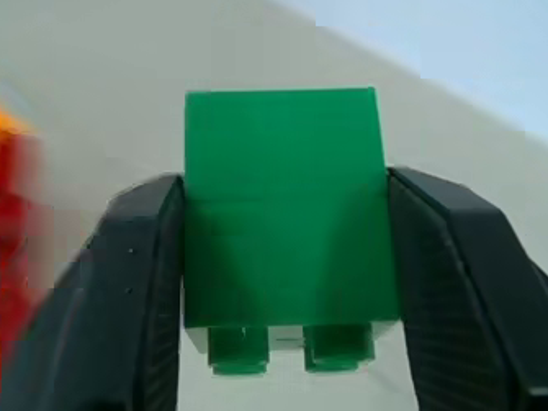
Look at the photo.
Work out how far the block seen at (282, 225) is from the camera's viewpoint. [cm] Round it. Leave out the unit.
9

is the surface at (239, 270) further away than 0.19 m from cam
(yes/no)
no

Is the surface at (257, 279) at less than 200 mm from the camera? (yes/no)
yes

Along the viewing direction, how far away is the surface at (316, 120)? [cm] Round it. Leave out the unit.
10

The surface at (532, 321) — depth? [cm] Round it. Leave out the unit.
6

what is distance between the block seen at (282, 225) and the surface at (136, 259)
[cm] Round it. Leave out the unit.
3

